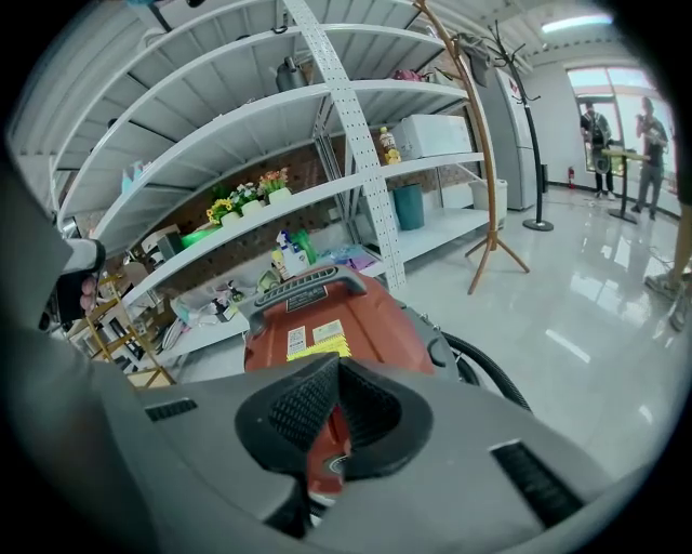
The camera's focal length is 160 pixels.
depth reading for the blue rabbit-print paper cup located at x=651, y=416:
Blue rabbit-print paper cup not visible.
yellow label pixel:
x=320, y=346
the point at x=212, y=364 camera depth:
779mm.
